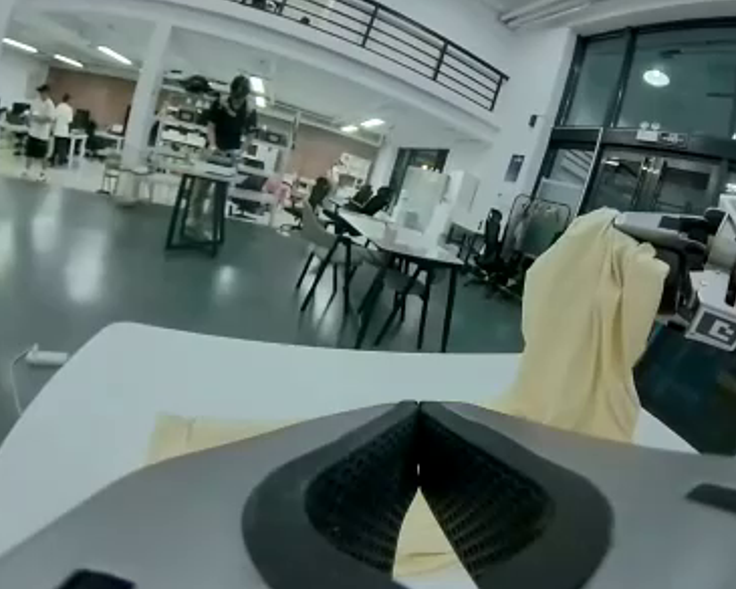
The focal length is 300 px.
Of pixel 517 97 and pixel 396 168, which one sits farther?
pixel 396 168

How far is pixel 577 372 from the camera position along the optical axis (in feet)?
0.938

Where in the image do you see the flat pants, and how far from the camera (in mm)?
[222,434], 361 mm

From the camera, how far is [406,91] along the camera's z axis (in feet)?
13.302

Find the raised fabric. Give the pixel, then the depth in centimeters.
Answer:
[585, 331], 28.4 centimeters

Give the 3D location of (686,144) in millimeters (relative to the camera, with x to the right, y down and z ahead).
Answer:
(3511, -1586, 2018)

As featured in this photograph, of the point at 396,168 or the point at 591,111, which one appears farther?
the point at 396,168

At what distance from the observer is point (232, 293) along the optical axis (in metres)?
2.316

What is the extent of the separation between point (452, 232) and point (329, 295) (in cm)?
333.5

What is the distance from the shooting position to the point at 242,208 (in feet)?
16.424

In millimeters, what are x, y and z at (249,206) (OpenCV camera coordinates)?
(-2070, -1456, 5016)

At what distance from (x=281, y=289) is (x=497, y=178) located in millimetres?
4051

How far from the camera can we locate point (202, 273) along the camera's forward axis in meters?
2.467

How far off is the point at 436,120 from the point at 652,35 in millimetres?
3732

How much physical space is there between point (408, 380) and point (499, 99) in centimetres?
600.8

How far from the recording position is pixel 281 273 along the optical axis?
2969mm

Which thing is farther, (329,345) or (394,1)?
(394,1)

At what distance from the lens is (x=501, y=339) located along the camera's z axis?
9.406ft

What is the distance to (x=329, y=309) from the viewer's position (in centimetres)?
254.6
